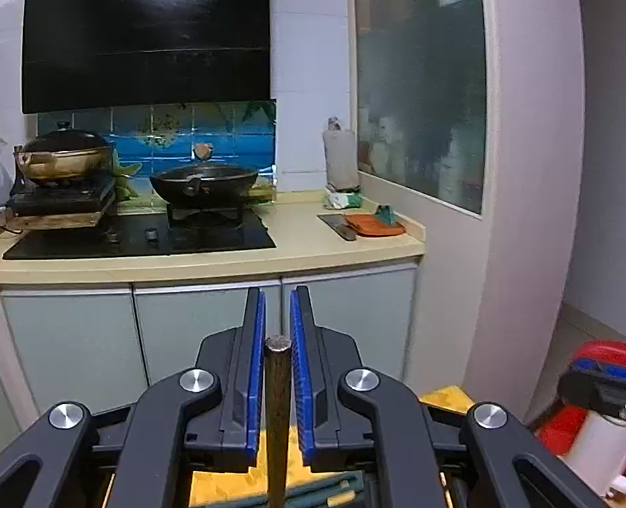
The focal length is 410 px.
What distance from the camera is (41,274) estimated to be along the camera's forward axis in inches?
33.11

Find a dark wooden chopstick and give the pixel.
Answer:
(277,460)

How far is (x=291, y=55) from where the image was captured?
1370 millimetres

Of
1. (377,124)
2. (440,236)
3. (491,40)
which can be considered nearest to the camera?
(491,40)

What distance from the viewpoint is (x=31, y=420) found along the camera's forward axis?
96.9cm

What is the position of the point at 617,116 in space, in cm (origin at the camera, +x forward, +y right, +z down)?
(161.3, 158.7, -62.5)

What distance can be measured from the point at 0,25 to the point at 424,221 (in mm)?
1596

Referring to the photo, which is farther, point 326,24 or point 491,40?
point 326,24

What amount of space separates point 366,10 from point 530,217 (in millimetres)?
926

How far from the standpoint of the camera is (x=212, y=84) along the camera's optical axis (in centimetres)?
121.5

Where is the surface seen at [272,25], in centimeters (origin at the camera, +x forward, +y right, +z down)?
(131.4, -13.3, -81.3)

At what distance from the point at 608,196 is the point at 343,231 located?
1.62 m

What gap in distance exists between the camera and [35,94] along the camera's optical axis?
1.04 metres

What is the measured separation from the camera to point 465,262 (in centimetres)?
92.7

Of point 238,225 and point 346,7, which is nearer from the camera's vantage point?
point 238,225

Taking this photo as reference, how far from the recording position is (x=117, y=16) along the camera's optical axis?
103.9cm

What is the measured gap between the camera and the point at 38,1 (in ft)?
3.06

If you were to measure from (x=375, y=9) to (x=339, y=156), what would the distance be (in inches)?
21.08
